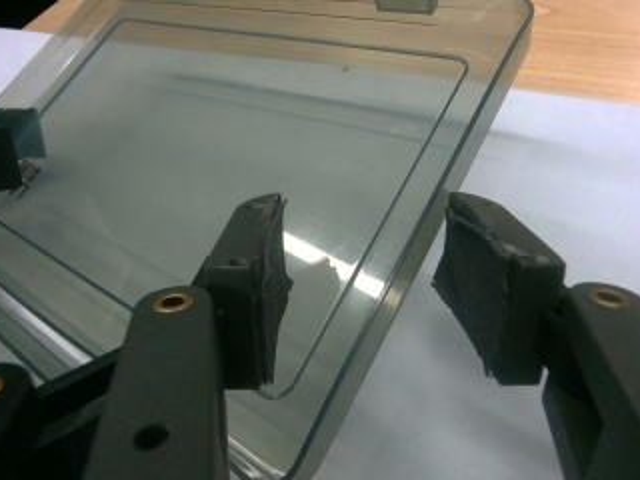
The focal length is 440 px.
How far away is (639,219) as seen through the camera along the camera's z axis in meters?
0.120

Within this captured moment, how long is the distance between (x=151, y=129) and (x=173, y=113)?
0.013m

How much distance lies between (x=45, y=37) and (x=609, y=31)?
38.4cm

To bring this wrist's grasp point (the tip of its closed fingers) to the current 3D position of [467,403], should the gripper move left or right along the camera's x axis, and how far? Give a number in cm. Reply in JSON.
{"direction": "right", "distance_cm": 2.5}

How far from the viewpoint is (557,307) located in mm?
67

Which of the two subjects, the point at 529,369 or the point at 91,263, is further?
the point at 91,263

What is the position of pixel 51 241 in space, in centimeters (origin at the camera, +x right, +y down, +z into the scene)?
(-11.5, 0.0, 18.9)

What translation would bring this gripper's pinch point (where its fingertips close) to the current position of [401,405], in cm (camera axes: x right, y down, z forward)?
(0.9, 3.7, 0.1)

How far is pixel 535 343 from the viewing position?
0.225 ft

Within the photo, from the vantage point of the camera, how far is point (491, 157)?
14.7 centimetres

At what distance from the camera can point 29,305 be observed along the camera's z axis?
0.171m

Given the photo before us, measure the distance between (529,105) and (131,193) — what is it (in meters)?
0.166

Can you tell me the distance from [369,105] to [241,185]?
6.1 cm

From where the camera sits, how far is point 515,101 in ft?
0.524

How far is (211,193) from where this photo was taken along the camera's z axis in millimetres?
178

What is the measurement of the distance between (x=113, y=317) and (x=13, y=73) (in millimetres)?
265

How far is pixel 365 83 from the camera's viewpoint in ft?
0.600

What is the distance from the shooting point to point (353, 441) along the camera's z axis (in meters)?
0.109

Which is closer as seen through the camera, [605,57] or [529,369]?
[529,369]

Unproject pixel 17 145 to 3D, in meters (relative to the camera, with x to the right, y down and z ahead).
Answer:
(-0.137, -0.043, 0.200)

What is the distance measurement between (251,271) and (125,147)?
0.173m

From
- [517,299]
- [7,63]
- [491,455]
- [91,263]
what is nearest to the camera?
[517,299]

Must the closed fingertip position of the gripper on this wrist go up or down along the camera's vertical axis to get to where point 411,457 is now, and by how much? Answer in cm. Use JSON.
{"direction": "down", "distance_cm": 4.7}

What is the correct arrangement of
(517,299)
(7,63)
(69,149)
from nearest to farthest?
(517,299) < (69,149) < (7,63)

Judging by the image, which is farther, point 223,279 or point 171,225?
point 171,225

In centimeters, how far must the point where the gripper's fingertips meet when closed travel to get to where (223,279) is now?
4.9

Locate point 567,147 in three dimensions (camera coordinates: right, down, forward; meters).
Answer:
(0.082, -0.031, 0.141)
